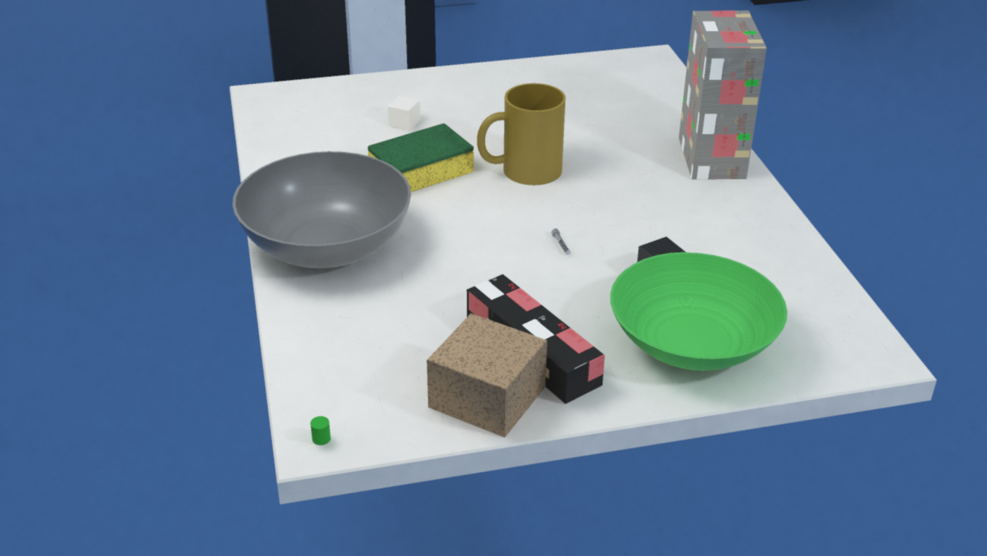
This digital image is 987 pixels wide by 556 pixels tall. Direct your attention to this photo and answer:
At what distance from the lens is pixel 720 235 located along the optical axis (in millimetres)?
1366

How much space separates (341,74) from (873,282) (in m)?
1.308

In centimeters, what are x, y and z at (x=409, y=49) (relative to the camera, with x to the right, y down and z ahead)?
(-19.9, -54.4, 289.1)

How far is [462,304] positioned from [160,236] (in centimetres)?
149.4

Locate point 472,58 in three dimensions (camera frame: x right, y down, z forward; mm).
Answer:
(-57, -597, 3293)

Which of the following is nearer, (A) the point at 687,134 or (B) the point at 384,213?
(B) the point at 384,213

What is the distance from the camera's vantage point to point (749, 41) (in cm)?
137.4

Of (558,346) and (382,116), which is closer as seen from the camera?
(558,346)

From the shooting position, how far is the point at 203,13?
3518mm

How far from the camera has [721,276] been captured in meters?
1.246

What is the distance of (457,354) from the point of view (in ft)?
3.609

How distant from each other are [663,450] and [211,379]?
824mm

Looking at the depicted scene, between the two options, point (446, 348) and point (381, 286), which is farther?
point (381, 286)

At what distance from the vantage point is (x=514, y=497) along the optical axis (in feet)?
6.501

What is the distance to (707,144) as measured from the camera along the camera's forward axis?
1.434 metres

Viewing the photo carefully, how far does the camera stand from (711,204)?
55.85 inches

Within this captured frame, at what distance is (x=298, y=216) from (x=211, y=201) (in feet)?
4.558
